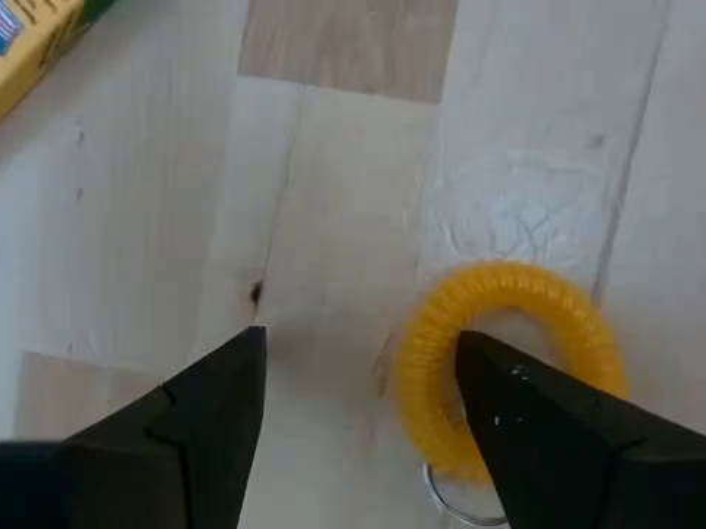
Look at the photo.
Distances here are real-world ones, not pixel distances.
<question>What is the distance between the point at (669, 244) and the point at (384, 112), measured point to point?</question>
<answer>66 millimeters.</answer>
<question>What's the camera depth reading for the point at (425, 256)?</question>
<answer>105 millimeters.</answer>
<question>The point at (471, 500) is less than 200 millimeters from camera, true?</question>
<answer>Yes.</answer>
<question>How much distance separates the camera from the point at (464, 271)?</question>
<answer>105 millimeters.</answer>
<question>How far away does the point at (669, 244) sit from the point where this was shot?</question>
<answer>104 millimeters.</answer>
